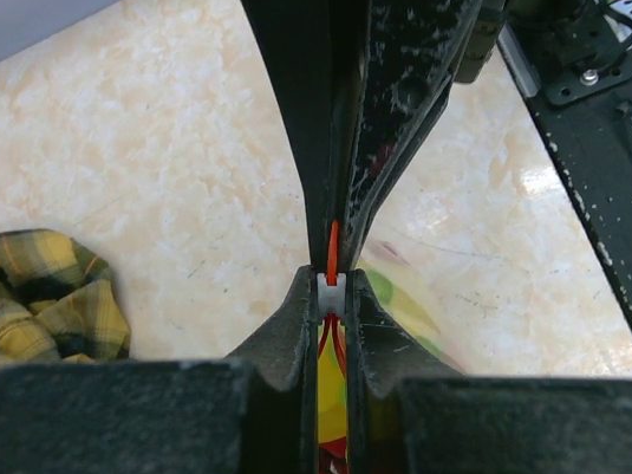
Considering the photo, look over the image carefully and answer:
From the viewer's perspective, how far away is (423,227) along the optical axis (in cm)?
38.8

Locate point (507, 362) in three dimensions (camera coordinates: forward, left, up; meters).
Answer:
(0.344, -0.144, -0.094)

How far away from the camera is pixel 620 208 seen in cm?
33.9

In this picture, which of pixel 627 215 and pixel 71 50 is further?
pixel 71 50

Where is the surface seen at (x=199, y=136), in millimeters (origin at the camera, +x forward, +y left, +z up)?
(485, 122, 106)

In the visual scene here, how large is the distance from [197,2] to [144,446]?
59.0 centimetres

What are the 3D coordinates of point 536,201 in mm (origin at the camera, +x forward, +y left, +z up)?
(362, -177, 28)

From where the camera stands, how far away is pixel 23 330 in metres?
0.36

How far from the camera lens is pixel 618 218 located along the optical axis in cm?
33.8

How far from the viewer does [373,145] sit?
112 mm

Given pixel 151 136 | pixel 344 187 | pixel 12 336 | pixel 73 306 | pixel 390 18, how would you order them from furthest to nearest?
pixel 151 136 > pixel 73 306 > pixel 12 336 > pixel 344 187 > pixel 390 18

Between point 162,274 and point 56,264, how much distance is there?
97mm

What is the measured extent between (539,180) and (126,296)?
1.303 ft

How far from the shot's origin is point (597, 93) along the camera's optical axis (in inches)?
14.15

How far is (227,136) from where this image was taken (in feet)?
1.56

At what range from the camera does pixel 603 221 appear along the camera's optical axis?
0.34m

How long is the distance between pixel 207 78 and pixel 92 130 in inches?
6.00

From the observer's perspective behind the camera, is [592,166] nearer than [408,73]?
No

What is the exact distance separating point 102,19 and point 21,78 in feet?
0.44

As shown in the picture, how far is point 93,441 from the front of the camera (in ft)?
0.10

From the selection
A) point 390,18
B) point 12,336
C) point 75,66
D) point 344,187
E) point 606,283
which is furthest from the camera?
point 75,66

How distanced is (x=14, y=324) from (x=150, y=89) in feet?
0.94

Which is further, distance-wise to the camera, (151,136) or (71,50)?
(71,50)
